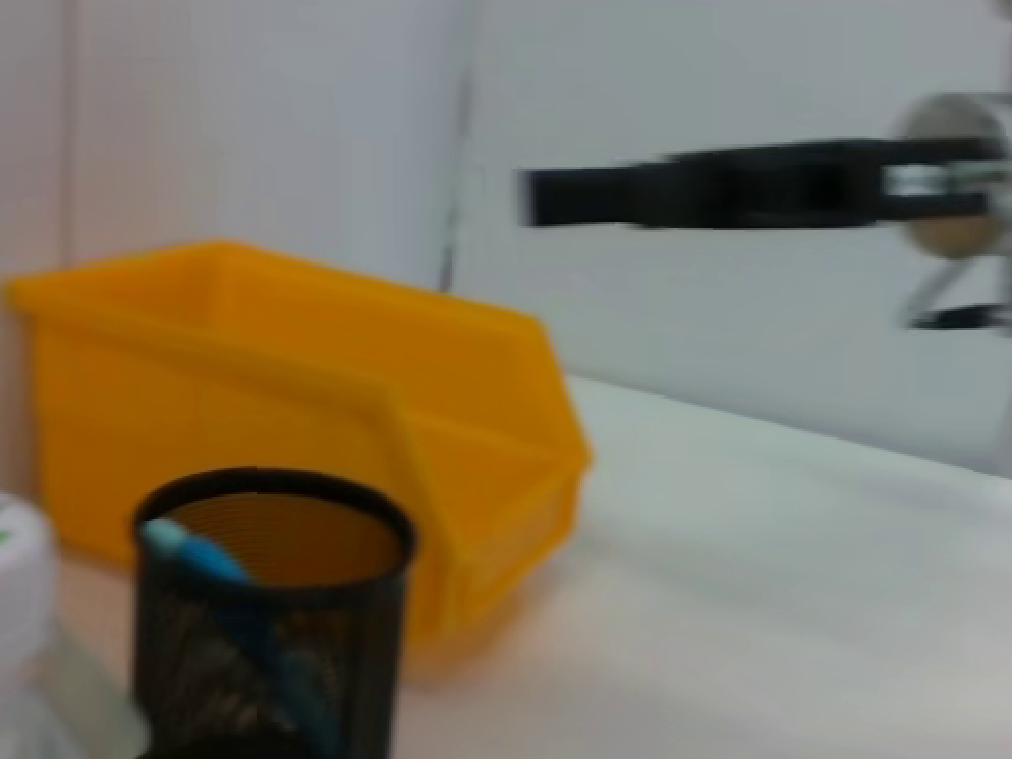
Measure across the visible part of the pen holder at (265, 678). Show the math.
Actual span ≈ 7.3 cm
Opposite edges: (137, 658), (398, 665)
Span in the image = √((398 - 137)² + (665 - 658)²) = 261 px
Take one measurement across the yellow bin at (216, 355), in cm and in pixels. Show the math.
Actual span ≈ 23.9 cm
Opposite edges: (32, 374), (574, 507)
Span in the image = √((574 - 32)² + (507 - 374)²) = 558 px
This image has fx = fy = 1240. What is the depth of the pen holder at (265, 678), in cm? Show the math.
Distance = focal length × actual span / span in the image = 1240 × 7.3 / 261 = 34.7 cm
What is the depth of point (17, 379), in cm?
53.0
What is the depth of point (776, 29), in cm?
81.1
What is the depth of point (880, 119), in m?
0.802
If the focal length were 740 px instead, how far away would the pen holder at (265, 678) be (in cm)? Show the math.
Distance = focal length × actual span / span in the image = 740 × 7.3 / 261 = 20.7 cm
